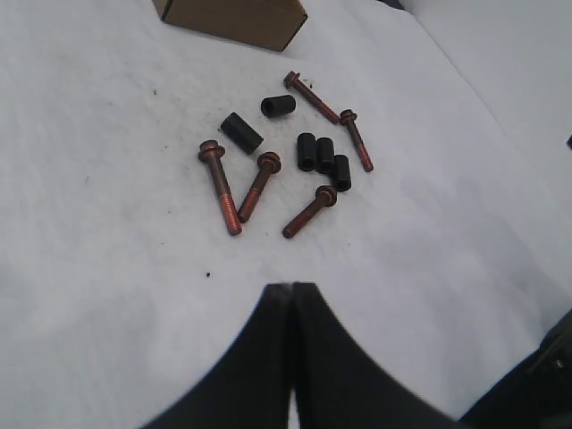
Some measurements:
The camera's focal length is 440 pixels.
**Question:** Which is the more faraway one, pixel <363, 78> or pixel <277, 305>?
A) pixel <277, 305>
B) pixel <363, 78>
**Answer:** B

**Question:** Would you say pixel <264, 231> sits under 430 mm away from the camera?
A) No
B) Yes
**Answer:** B

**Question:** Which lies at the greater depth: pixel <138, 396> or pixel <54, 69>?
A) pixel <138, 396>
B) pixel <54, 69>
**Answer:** B

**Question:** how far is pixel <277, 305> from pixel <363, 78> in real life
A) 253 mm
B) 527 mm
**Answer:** B

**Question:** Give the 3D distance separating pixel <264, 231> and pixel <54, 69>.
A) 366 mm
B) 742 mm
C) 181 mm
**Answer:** C

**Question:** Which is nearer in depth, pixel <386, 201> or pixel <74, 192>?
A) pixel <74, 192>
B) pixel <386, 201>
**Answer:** A

